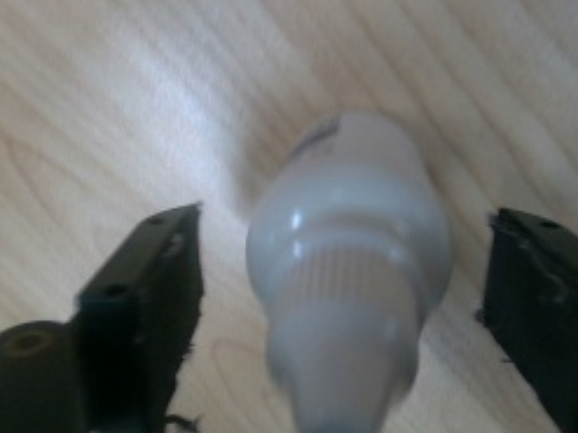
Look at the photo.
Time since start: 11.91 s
Please estimate how far the small bottle at (x=349, y=279) lies from the point at (x=113, y=221). Measure in cm. Round it. Reply in plain English. roughly 9 cm
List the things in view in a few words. Pale bottle, dark gripper fingers, wood-grain surface
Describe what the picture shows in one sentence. A pale plastic bottle with a ribbed neck and a narrow tip sits between two dark gripper fingers over a light wood-grain surface.
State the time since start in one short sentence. The time since start is 11.91 s.
Next: depth of the point at (x=97, y=69) minus depth of the small bottle at (x=349, y=279). Measure in cm. Round it. Reply in plain English. The gap is 5 cm.
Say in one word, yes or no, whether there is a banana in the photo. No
